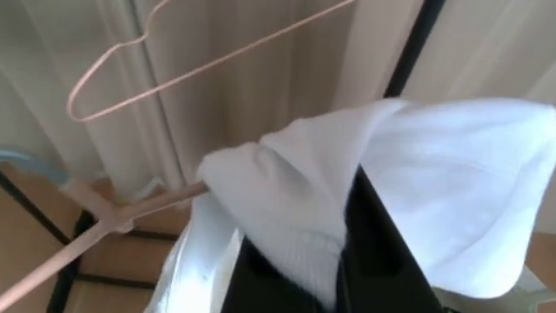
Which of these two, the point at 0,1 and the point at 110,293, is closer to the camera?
the point at 0,1

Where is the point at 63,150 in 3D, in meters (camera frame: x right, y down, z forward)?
(-0.618, -0.018, 1.174)

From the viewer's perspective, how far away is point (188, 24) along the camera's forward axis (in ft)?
2.636

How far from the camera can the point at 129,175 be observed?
1292 millimetres

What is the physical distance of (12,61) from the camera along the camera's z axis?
33.85 inches

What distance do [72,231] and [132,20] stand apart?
782 millimetres

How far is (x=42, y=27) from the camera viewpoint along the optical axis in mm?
775

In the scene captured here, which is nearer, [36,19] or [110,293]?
[36,19]

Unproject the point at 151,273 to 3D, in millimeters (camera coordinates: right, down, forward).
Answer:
(-399, 367, 1274)

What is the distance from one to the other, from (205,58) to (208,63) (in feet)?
0.039

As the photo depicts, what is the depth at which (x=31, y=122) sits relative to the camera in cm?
105.6

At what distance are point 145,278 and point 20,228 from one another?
0.430 meters

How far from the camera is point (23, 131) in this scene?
1.086 meters

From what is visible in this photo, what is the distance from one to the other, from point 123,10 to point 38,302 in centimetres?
92.7

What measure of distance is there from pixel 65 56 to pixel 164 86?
0.207 m

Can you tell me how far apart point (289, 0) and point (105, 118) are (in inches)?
22.47

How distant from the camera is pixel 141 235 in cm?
134.0

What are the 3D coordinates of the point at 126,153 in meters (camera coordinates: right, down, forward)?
(-0.444, -0.007, 1.192)

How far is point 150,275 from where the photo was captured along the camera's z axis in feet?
4.165

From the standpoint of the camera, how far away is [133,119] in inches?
41.55
